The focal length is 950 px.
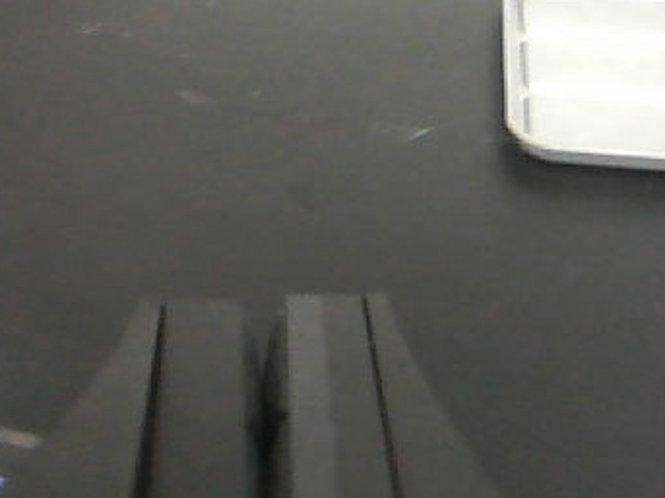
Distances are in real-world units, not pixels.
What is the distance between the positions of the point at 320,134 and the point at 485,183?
0.07 meters

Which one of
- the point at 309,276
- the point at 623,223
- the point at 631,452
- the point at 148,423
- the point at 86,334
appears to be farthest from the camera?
the point at 623,223

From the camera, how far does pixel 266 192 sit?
36.6 cm

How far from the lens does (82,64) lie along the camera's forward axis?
43.1cm

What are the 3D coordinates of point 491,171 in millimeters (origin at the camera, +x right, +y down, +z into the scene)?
(62, -30, 376)

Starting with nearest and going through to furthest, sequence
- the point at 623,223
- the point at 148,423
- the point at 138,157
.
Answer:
the point at 148,423 → the point at 623,223 → the point at 138,157

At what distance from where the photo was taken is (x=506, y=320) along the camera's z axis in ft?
1.05

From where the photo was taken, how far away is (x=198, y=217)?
0.35m

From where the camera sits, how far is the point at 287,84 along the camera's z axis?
1.384 ft

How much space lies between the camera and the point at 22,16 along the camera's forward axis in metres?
0.46

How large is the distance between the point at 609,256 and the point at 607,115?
0.279ft

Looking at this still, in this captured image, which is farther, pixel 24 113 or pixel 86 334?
pixel 24 113

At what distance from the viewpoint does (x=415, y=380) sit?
0.10 m

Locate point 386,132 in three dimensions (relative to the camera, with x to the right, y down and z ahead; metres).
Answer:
(0.023, -0.048, 0.395)

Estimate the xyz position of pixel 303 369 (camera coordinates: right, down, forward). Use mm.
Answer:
(-3, 13, 104)

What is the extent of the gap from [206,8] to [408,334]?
0.765 feet

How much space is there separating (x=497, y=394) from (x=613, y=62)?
198mm

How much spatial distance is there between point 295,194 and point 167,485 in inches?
10.98

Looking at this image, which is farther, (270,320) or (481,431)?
(270,320)

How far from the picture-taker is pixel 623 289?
331 millimetres

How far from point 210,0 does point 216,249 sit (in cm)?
18.6

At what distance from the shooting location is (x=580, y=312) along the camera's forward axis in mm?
324
